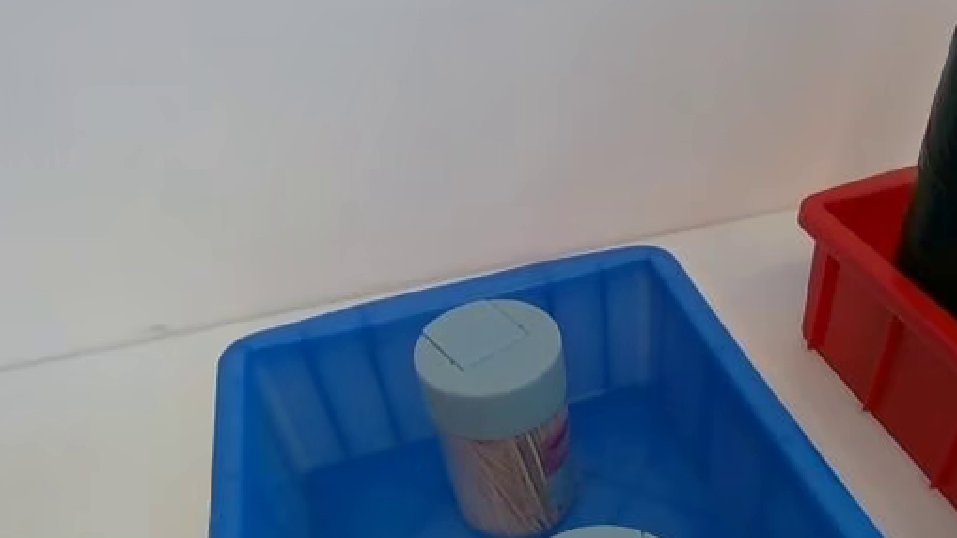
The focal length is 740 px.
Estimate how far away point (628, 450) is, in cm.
30.8
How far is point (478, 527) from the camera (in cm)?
27.2
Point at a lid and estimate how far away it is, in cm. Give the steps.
Position in the image: (489, 356)
Opposite edges: (423, 392), (560, 346)
Apparent size = √((560 - 423)² + (392 - 346)²) = 145 px
Actual size ≈ 4.5 cm
Depth = focal length · actual size / apparent size = 740 · 4.5 / 145 = 23.0 cm
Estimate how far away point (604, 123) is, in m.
0.381
